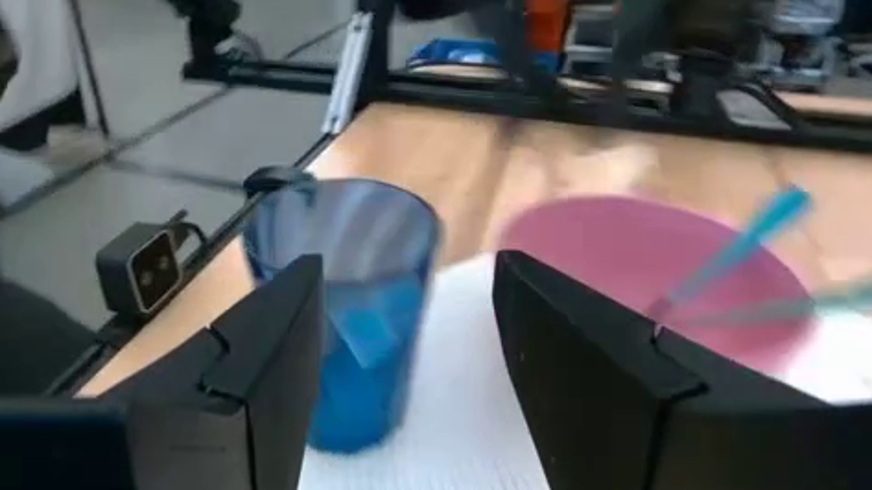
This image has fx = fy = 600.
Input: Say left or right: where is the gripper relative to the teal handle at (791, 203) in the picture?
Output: left
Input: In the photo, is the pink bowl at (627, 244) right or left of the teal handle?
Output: left
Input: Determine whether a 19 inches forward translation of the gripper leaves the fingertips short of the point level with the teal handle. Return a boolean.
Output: false
